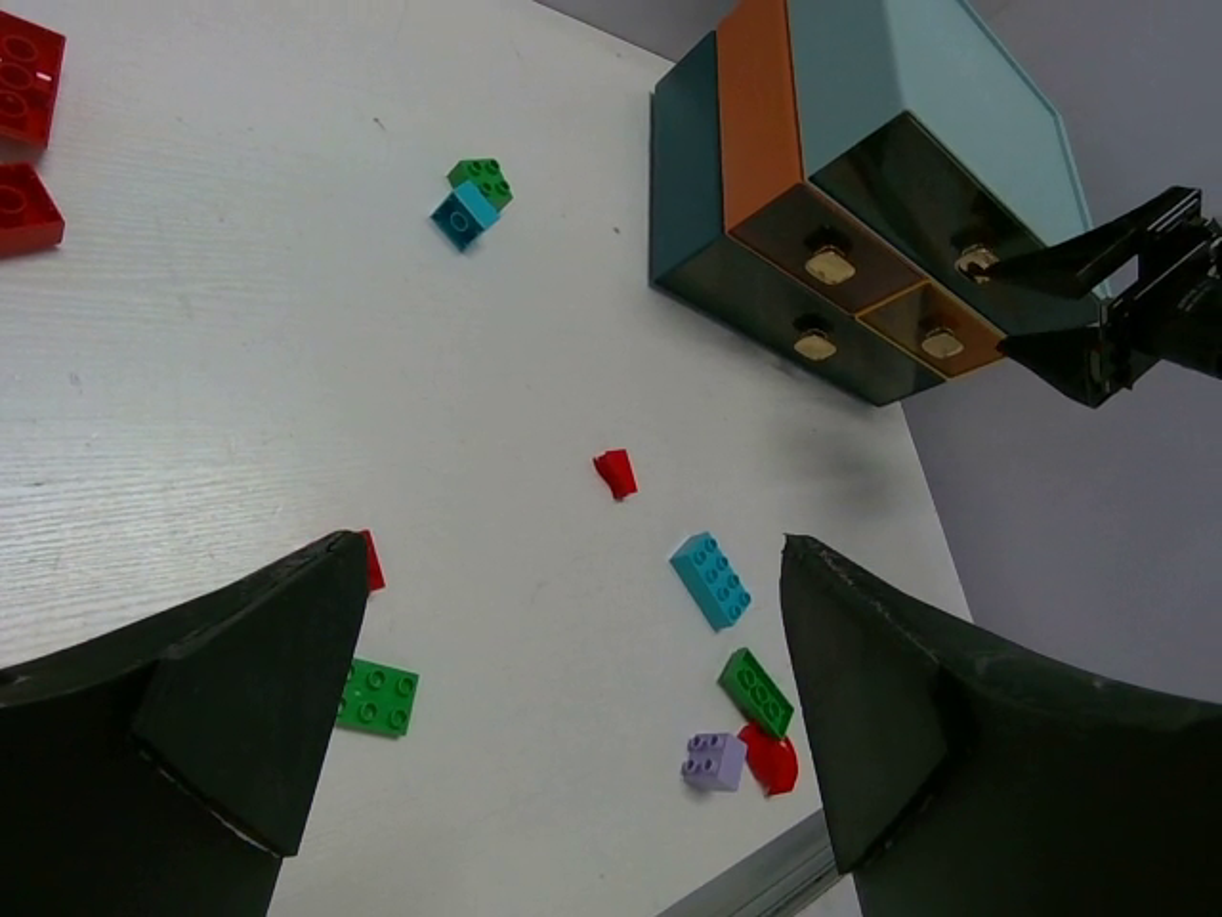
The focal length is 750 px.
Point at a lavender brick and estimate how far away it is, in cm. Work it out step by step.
Position in the image: (715, 763)
Endpoints: (686, 762), (743, 762)
Size in pixels = 743 - 686 = 57 px
Physical size ≈ 3.7 cm
Distance = focal length · physical size / size in pixels = 750 · 3.7 / 57 = 48.7 cm
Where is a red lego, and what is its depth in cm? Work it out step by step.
Position in the image: (613, 463)
Endpoints: (607, 452), (629, 496)
Size in pixels = √((629 - 607)² + (496 - 452)²) = 49 px
Physical size ≈ 3.4 cm
Distance = focal length · physical size / size in pixels = 750 · 3.4 / 49 = 52.0 cm
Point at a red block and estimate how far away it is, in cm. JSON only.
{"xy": [31, 48], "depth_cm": 35.0}
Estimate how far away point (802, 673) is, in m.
0.13
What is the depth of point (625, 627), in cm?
49.9
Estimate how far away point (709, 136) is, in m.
0.61
